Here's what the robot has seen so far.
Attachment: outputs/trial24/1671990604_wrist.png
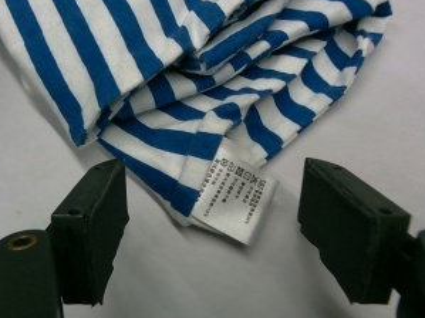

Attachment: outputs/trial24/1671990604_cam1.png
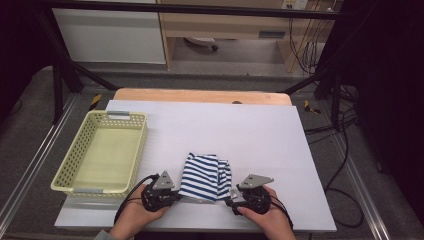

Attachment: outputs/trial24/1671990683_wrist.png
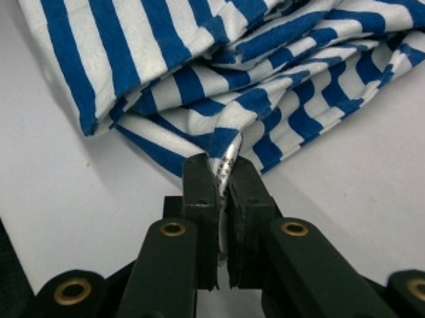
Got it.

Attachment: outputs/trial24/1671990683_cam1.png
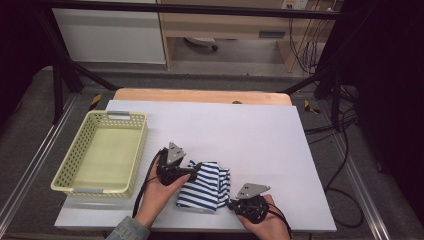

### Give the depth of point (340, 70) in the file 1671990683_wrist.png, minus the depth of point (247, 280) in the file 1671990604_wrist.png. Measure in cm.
4.0 centimetres

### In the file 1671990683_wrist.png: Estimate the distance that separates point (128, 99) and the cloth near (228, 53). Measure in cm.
4.5 centimetres

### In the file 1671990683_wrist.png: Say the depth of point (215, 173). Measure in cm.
9.7 centimetres

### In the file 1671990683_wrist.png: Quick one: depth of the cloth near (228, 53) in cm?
12.7 centimetres

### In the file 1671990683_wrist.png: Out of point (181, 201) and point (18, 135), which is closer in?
Point (181, 201)

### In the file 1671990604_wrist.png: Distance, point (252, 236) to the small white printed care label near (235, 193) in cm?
1.6 centimetres

